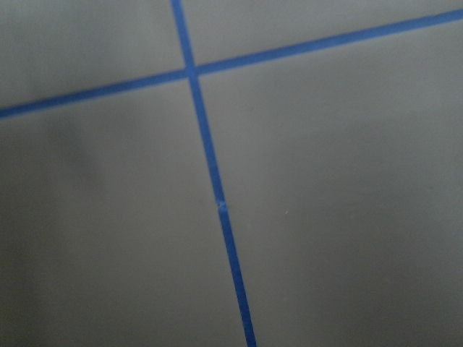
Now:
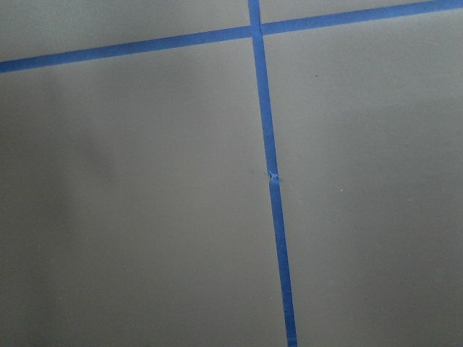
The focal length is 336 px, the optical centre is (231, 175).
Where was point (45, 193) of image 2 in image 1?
[13, 236]
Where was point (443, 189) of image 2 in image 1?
[381, 204]
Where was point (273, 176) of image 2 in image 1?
[221, 203]
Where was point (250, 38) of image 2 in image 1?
[187, 80]
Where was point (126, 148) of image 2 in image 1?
[83, 189]
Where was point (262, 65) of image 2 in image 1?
[201, 103]
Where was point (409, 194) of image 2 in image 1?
[349, 211]
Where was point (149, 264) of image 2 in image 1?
[114, 294]
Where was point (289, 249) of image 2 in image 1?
[242, 270]
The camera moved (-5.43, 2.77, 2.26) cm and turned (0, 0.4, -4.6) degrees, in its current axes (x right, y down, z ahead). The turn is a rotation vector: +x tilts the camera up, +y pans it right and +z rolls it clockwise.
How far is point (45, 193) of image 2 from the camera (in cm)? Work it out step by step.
Match in image 1: (13, 236)
Lens distortion: small
Corrected for the turn = (13, 236) rotated by (0, -0.4, 4.6) degrees = (5, 218)
Disparity in x = 5 − 45 = -40 px
Pixels from centre = 5 − 231 = -226 px
Depth = (focal length × move right − pixels from centre × move ahead) ÷ disparity = (336 × (-5.43) − (-226) × 2.26) ÷ (-40) = (-1824.48 − (-510.76)) ÷ (-40) = -1313.72 ÷ (-40) = 32.8 cm
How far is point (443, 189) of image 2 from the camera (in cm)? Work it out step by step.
Match in image 1: (381, 204)
Lens distortion: small
Corrected for the turn = (381, 204) rotated by (0, -0.4, 4.6) degrees = (375, 216)
Disparity in x = 375 − 443 = -68 px
Pixels from centre = 375 − 231 = 144 px
Depth = (focal length × move right − pixels from centre × move ahead) ÷ disparity = (336 × (-5.43) − 144 × 2.26) ÷ (-68) = (-1824.48 − 325.44) ÷ (-68) = -2149.92 ÷ (-68) = 31.6 cm
